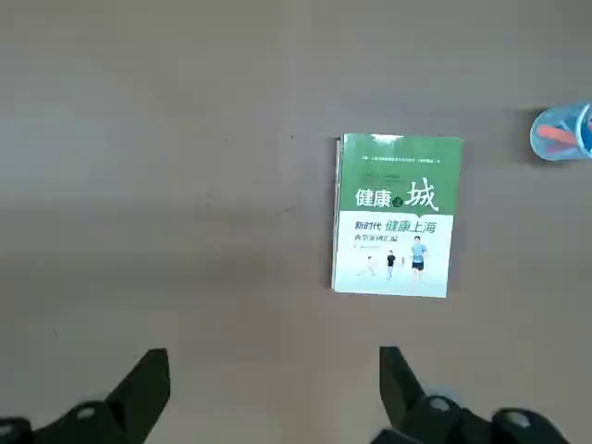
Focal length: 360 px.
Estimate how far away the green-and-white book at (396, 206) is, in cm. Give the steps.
Actual size ≈ 23.8 cm
Edge pixels: (391, 294), (400, 136)
Size in pixels = √((400 − 391)² + (294 − 136)²) = 158 px
Distance from the camera = focal length × actual size ÷ size in pixels = 360 × 23.8 ÷ 158 = 54.2 cm
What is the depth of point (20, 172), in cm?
56.6
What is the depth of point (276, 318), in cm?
59.9
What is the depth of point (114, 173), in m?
0.567
